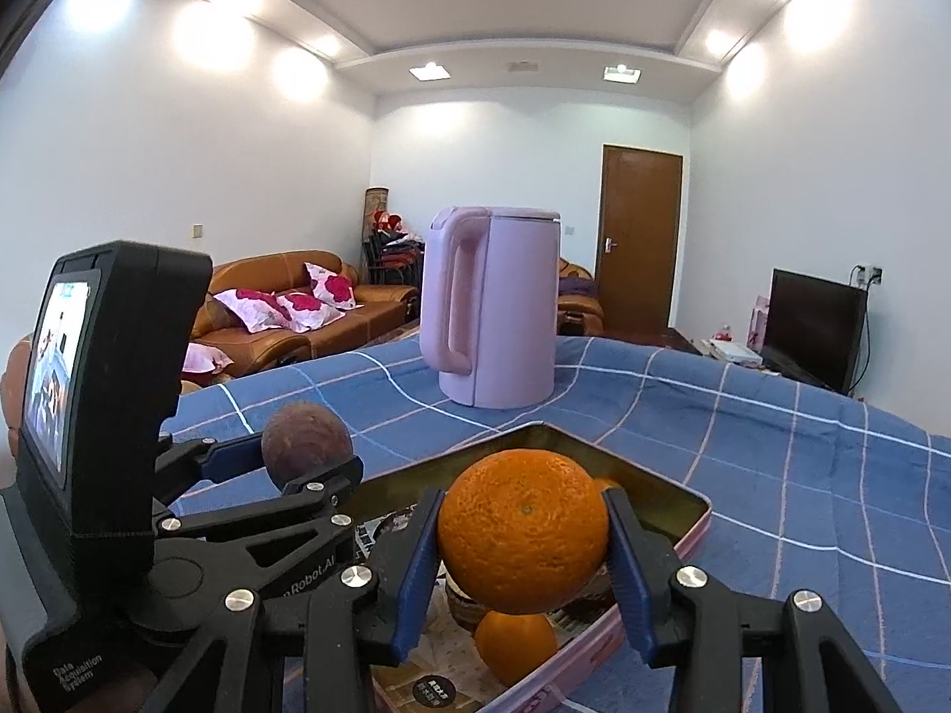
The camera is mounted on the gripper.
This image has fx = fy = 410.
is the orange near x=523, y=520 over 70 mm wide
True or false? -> false
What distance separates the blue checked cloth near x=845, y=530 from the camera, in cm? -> 23.7 cm from the camera.
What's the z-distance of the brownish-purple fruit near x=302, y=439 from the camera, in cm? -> Maybe 16.6 cm.
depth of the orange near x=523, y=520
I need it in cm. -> 9.2 cm.
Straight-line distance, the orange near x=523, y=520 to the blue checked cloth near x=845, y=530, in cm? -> It's about 31.2 cm.
